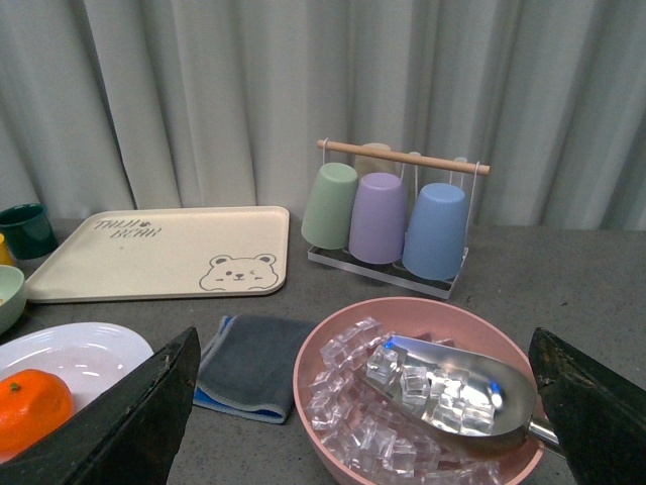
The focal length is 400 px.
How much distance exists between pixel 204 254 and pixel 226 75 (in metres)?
0.292

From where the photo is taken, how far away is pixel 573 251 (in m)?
0.679

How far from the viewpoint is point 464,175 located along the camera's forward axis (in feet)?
1.816

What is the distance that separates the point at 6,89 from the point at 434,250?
29.09 inches

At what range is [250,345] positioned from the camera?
1.550ft

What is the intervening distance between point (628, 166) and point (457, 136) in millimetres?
311

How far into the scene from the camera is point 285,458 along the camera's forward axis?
367 mm

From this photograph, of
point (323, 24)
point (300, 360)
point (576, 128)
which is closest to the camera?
point (300, 360)

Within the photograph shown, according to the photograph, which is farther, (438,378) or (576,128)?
(576,128)

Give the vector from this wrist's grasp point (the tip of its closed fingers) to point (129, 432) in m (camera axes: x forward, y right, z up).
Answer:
(-0.030, -0.042, -0.010)

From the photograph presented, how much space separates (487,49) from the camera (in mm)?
608

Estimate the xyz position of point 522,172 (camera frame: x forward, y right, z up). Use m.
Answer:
(0.729, 0.363, 0.137)

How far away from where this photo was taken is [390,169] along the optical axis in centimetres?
61.0

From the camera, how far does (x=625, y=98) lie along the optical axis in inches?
25.01

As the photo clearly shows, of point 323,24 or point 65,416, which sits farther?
point 323,24

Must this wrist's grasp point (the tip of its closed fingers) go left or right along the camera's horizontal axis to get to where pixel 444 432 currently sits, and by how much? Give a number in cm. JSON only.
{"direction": "right", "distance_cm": 8.0}

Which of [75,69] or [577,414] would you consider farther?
[75,69]

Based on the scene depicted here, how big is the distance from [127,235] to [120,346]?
318 millimetres

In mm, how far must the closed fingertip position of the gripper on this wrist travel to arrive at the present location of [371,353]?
301

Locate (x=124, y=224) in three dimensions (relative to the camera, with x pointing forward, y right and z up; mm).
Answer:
(754, -375, 42)

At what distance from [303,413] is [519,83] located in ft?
2.128

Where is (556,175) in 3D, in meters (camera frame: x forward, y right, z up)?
(0.744, 0.435, 0.134)

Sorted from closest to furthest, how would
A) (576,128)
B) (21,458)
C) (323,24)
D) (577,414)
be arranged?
(21,458), (577,414), (323,24), (576,128)

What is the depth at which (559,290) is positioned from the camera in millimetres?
584

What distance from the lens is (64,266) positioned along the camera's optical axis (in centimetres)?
63.7

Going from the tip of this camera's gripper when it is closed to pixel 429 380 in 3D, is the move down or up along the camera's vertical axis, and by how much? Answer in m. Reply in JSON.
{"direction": "down", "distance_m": 0.091}

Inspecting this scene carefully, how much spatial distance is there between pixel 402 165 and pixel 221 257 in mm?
322
